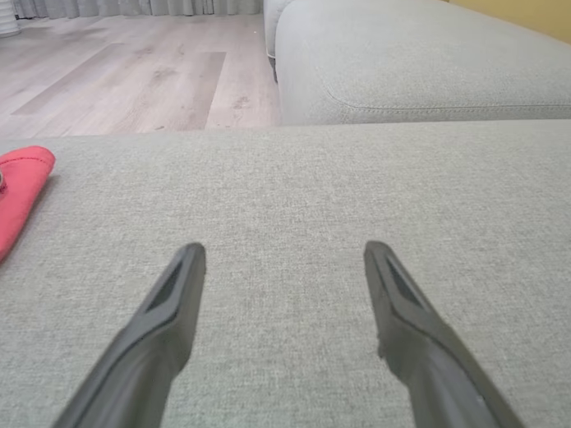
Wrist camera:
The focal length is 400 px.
depth of the spot at (183, 156):
31 centimetres.
the spot at (513, 254) to the spot at (484, 145) straight line:
14 centimetres.
the spot at (513, 254) vs the spot at (273, 214) nearer:
The spot at (513, 254).
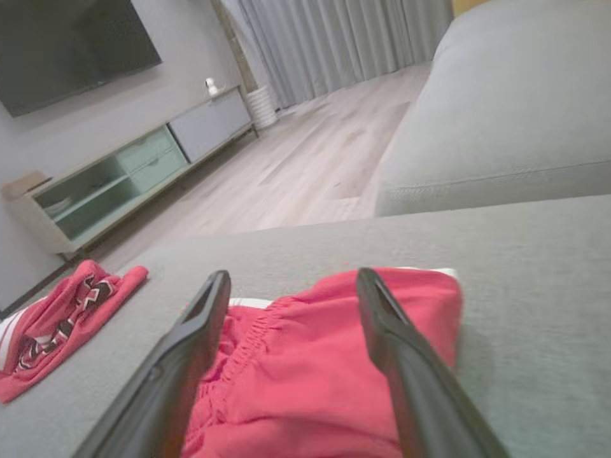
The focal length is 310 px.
depth of the spot at (22, 152):
173 centimetres.
the spot at (419, 126) to the spot at (564, 238) straight line:
42 centimetres.
the spot at (48, 278) vs the spot at (281, 250) nearer:
The spot at (281, 250).
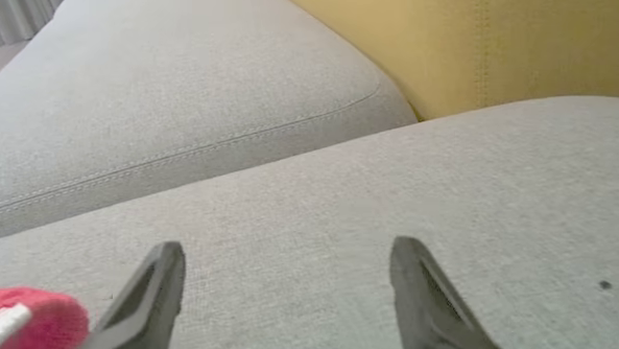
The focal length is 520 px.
depth of the spot at (364, 230):
24 centimetres.
the spot at (364, 230) to the spot at (212, 240) straight line:
7 centimetres.
the spot at (527, 212) vs the spot at (402, 48) nearer:
The spot at (527, 212).
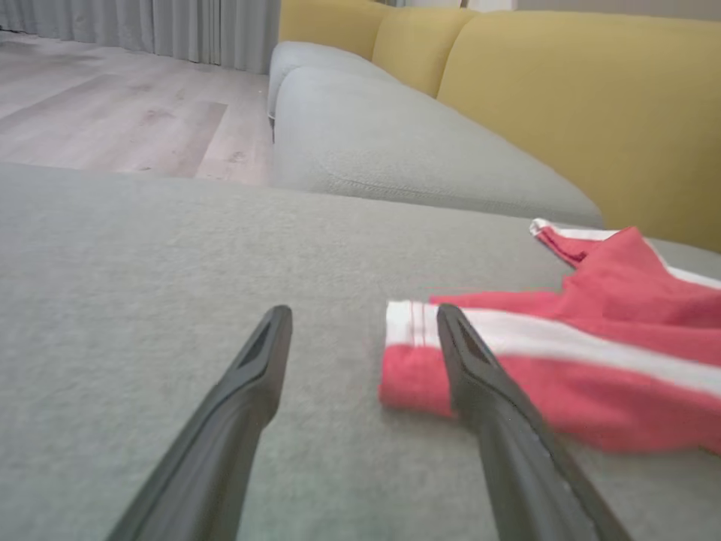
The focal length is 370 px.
depth of the spot at (503, 18):
118 centimetres.
the spot at (95, 203) to the spot at (481, 255) straight line:
27 centimetres.
the spot at (470, 327) vs the spot at (250, 211) nearer:
The spot at (470, 327).
